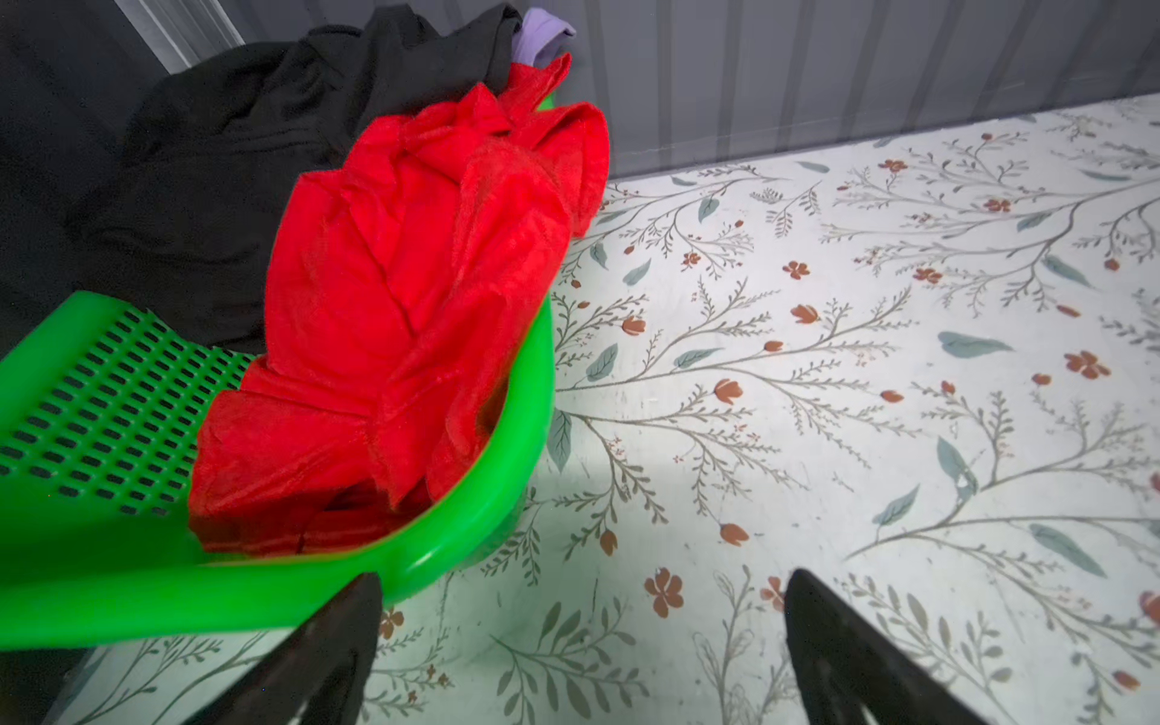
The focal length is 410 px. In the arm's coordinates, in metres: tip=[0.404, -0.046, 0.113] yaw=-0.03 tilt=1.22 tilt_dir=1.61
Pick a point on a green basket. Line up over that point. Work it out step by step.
Green basket: at (110, 388)
Spot straight below the gripper: (618, 667)
Error right in the picture ≈ -0.258 m
Error up in the picture ≈ 0.114 m
Picture right, in the arm's axes = (cos(yaw), sin(yaw)) = (cos(-0.03), sin(-0.03)) = (1.000, -0.030)
Picture up, in the arm's axes = (-sin(yaw), cos(yaw)) = (0.030, 1.000)
Move = error right × picture right + error up × picture up = -0.258 × (1.000, -0.030) + 0.114 × (0.030, 1.000) = (-0.255, 0.122) m
New position = tip + move = (0.404, -0.046) + (-0.255, 0.122) = (0.149, 0.076) m
Distance to move = √((-0.255)² + 0.122²) = 0.283 m
Lined up to begin with (within 0.02 m)? 0.283 ≥ 0.02, so no
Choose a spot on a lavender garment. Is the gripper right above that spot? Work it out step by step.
Lavender garment: at (545, 31)
Spot straight below the gripper: (618, 667)
Error right in the picture ≈ -0.014 m
Error up in the picture ≈ 0.346 m
Picture right, in the arm's axes = (cos(yaw), sin(yaw)) = (cos(-0.03), sin(-0.03)) = (1.000, -0.030)
Picture up, in the arm's axes = (-sin(yaw), cos(yaw)) = (0.030, 1.000)
Move = error right × picture right + error up × picture up = -0.014 × (1.000, -0.030) + 0.346 × (0.030, 1.000) = (-0.004, 0.346) m
New position = tip + move = (0.404, -0.046) + (-0.004, 0.346) = (0.400, 0.300) m
Distance to move = √((-0.004)² + 0.346²) = 0.346 m
Lined up (within 0.02 m)? 0.346 ≥ 0.02, so no
